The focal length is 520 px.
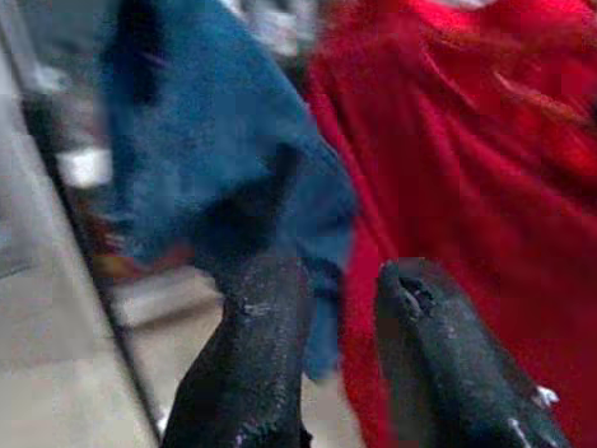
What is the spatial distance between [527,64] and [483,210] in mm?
106

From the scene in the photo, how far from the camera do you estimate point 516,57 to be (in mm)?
364

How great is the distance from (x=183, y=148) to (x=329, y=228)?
0.422 feet

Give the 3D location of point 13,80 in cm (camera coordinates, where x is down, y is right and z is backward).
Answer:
(-12.7, -25.2, -46.1)

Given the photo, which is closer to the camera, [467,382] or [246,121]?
[467,382]

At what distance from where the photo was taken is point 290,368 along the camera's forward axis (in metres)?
0.07

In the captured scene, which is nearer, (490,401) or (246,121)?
(490,401)

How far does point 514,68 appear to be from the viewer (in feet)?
1.20

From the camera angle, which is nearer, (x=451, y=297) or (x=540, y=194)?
(x=451, y=297)

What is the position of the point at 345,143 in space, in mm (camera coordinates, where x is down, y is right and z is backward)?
(-68, 40, -438)

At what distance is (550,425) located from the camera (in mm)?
60

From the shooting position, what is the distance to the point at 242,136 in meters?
0.38

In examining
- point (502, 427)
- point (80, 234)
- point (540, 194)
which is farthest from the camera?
point (80, 234)

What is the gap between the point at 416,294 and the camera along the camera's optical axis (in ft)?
0.26

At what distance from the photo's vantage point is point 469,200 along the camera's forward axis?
0.39m

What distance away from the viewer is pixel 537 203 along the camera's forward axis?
35.6 centimetres

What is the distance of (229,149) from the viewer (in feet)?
1.26

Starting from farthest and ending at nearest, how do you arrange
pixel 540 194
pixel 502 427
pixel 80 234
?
pixel 80 234 > pixel 540 194 > pixel 502 427

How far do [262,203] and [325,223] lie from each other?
52 millimetres

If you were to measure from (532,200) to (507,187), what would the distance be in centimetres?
2.0

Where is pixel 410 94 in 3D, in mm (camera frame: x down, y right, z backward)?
(-101, 88, -410)

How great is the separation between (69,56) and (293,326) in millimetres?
972

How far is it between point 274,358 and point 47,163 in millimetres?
494
